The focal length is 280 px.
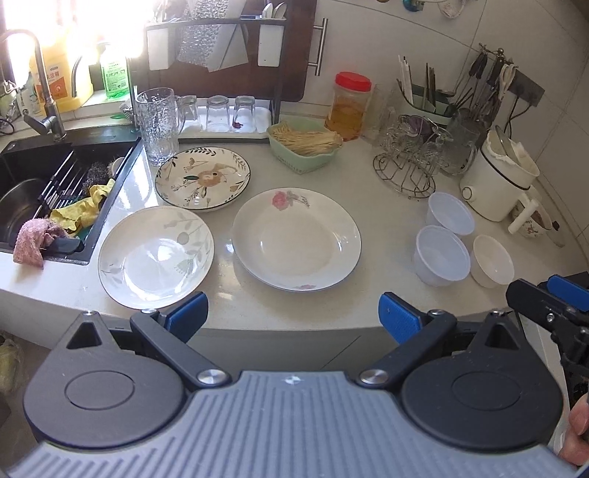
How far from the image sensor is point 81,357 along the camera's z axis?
5.3cm

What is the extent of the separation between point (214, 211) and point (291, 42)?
1.388ft

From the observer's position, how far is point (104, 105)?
0.631 meters

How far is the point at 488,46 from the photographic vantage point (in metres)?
0.523

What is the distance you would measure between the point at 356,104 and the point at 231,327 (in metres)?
0.573

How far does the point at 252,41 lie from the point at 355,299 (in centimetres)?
50.9

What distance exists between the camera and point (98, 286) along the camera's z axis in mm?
342

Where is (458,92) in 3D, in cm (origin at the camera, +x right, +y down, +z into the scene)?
(47.4, -40.2, 62.0)

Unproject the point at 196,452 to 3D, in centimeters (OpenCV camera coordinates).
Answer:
(-1.8, 4.0, 3.5)

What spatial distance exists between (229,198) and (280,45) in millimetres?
316

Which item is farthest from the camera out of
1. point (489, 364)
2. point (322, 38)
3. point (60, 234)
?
point (322, 38)

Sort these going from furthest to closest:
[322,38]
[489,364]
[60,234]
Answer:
[322,38]
[60,234]
[489,364]

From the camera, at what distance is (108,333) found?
69 millimetres

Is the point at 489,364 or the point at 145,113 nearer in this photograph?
the point at 489,364

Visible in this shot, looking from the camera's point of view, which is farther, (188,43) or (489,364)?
(188,43)

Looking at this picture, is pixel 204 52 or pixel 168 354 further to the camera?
pixel 204 52

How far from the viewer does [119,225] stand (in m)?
0.379

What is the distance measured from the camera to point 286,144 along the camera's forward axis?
55.8cm

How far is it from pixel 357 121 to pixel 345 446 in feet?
2.357

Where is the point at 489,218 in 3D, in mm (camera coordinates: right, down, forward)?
(500, -30, 580)

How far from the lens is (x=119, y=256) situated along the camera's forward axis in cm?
37.0

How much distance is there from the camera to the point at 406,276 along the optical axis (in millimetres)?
442

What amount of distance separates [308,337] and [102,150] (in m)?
0.678
